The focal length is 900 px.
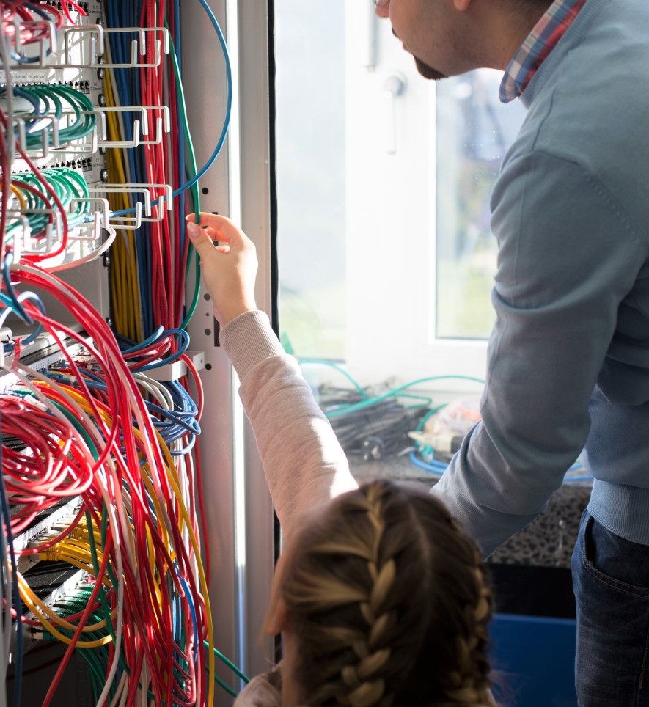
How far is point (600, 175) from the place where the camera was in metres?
1.04

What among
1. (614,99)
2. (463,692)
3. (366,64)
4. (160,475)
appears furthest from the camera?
(366,64)

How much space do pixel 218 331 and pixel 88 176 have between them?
0.39m

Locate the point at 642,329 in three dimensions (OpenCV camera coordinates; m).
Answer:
(0.41, -0.03, 1.16)

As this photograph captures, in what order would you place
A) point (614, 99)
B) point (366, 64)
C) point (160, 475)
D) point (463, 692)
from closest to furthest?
point (463, 692)
point (614, 99)
point (160, 475)
point (366, 64)

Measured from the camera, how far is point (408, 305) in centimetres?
234

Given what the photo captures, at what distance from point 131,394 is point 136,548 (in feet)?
0.82

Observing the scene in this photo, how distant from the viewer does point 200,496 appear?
5.83 ft

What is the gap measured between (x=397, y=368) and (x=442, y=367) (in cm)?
12

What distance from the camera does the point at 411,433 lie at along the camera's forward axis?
236 cm

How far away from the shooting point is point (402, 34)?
1.30 metres

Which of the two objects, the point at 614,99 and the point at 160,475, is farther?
the point at 160,475

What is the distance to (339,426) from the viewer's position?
2.32 metres

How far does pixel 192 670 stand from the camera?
1556 mm

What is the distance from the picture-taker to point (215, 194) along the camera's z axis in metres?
1.72

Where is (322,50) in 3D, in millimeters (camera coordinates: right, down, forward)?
(-5, -699, 2089)

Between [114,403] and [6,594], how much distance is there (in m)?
0.33

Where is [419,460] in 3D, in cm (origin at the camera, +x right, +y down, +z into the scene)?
(25, 28, 234)

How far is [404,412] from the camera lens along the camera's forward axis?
7.74ft

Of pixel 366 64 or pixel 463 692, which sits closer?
pixel 463 692

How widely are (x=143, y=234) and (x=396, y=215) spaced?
32.5 inches

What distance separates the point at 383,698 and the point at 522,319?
1.57ft

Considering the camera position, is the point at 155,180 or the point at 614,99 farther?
the point at 155,180
